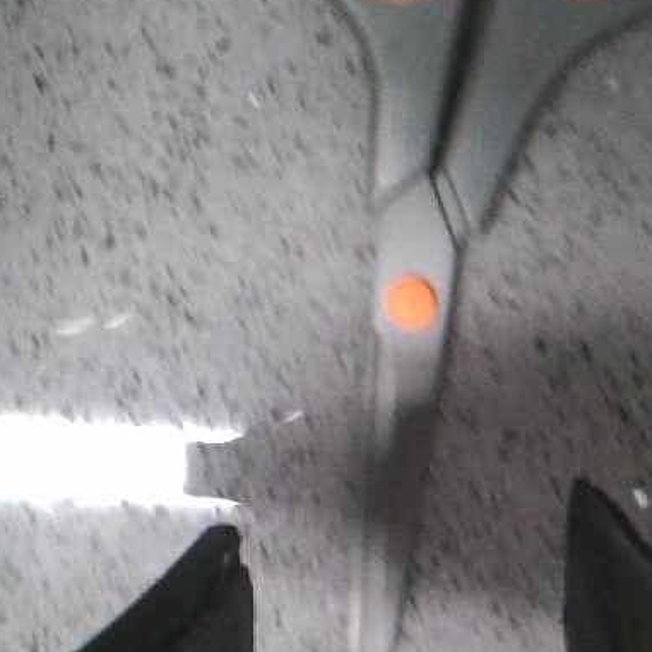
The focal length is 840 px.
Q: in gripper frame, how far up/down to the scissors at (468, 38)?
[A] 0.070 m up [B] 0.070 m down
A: [A]
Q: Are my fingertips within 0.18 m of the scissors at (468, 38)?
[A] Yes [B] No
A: [A]
